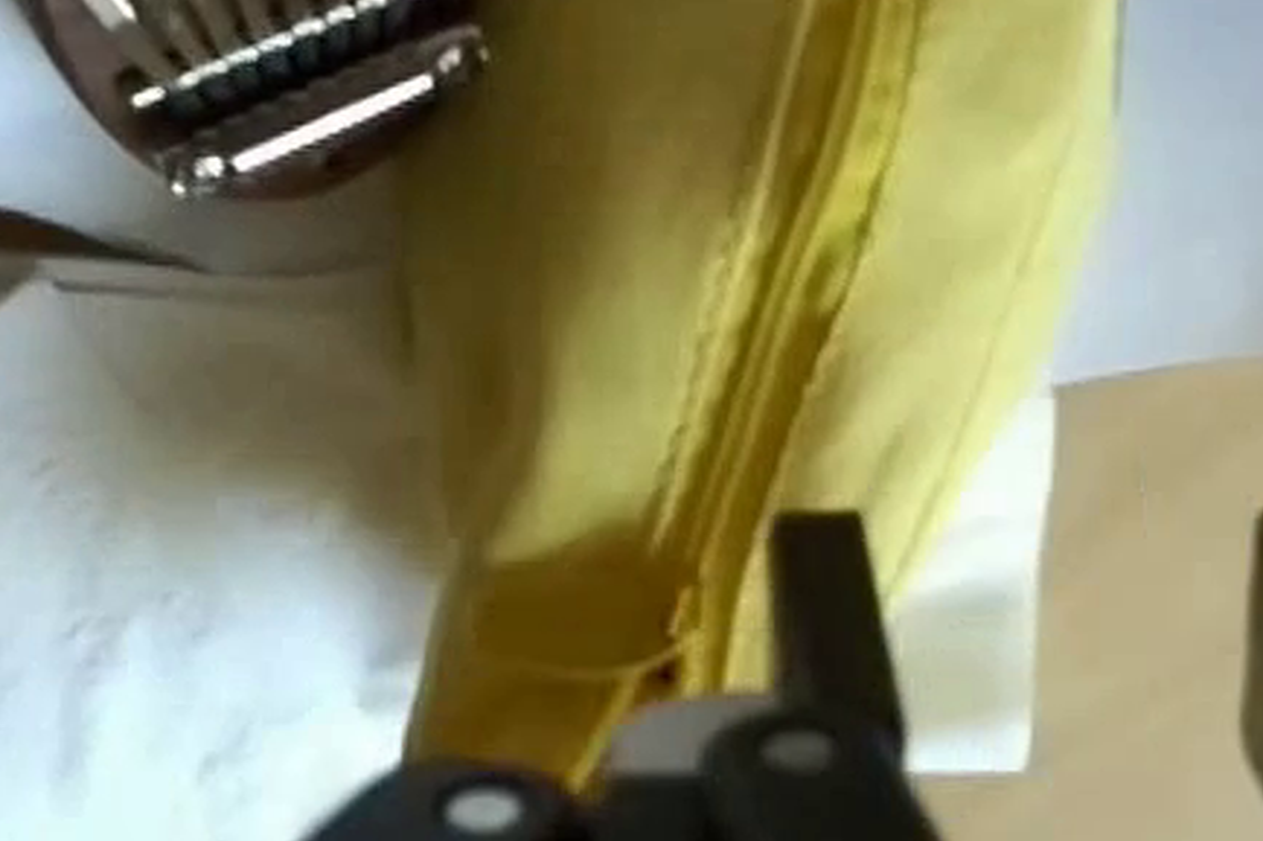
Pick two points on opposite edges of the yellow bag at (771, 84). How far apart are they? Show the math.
Physical size ≈ 7.4 cm
Edges: (487, 68), (1112, 105)
Size in pixels = √((1112 - 487)² + (105 - 68)²) = 626 px
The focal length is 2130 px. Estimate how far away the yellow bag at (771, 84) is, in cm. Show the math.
Distance = focal length × physical size / size in pixels = 2130 × 7.4 / 626 = 25.2 cm
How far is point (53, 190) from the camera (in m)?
0.257
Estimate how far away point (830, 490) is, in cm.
25.2
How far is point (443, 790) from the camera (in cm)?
11.9
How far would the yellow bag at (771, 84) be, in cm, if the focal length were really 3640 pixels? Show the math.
Distance = focal length × physical size / size in pixels = 3640 × 7.4 / 626 = 43.0 cm
